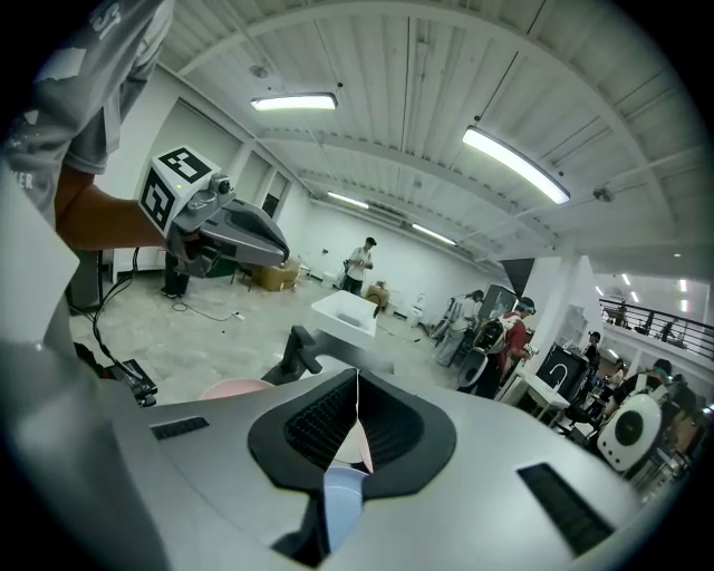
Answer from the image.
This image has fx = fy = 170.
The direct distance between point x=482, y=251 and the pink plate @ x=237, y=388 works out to 5.18 m.
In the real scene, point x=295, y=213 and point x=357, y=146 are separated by 3.40 m, point to point.
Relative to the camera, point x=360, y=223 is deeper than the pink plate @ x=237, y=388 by 4.43 m.
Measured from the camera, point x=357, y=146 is 2.00 m away.
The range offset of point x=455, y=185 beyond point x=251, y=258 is 1.70 m.
